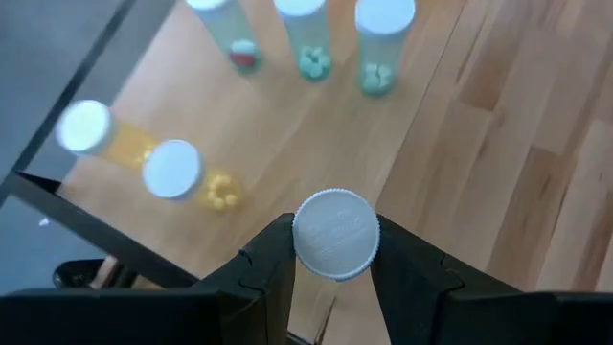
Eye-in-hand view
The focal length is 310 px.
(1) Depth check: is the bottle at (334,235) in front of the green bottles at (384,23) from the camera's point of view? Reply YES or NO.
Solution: YES
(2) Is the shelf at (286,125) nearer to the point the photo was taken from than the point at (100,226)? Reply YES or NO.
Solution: NO
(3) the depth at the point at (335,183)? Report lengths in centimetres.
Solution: ~18.4 cm
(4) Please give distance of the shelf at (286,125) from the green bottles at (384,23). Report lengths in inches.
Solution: ~3.3 in
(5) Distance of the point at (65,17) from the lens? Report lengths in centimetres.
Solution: ~158.9 cm
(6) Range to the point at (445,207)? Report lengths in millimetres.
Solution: ~311 mm
